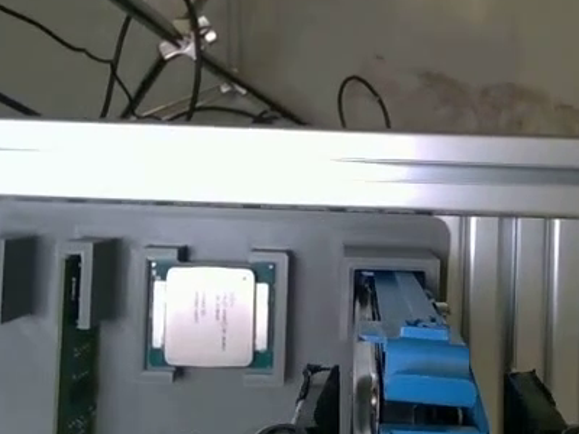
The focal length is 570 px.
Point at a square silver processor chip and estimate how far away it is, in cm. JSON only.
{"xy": [207, 300], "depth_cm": 23.8}
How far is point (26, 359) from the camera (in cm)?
24.7
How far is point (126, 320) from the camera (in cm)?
25.0
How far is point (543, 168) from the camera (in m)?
0.27
